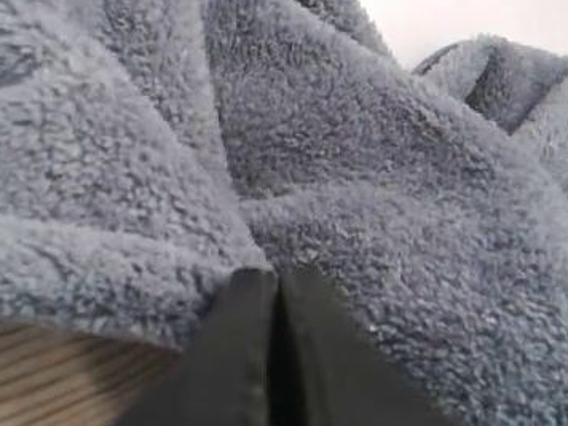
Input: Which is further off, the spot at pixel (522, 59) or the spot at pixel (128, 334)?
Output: spot at pixel (522, 59)
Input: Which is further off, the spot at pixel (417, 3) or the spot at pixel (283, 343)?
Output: spot at pixel (417, 3)
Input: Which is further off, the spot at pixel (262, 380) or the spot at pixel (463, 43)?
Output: spot at pixel (463, 43)
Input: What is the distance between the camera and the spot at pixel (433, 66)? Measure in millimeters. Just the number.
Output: 302
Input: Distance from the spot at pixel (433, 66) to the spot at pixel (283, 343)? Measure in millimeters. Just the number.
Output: 220
